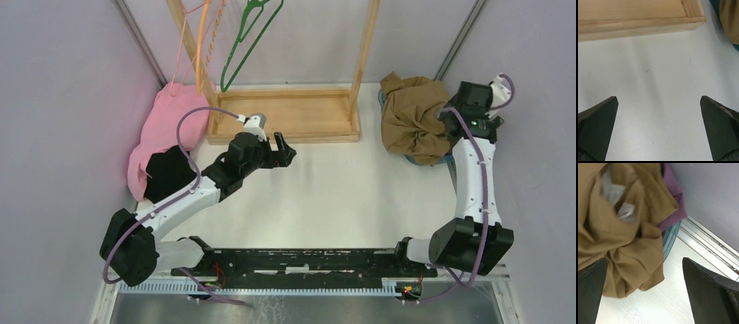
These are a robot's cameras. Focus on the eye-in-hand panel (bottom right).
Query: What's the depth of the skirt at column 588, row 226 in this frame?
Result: The camera is 26.8cm from the skirt at column 588, row 226.
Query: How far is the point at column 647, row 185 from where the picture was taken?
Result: The camera is 27.4cm from the point at column 647, row 185.
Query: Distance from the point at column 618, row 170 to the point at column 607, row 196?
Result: About 4.8cm.
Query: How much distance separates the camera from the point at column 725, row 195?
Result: I'd say 25.4cm.
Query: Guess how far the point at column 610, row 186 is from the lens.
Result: The camera is 24.9cm from the point at column 610, row 186.
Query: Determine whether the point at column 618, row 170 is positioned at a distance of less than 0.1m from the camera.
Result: No
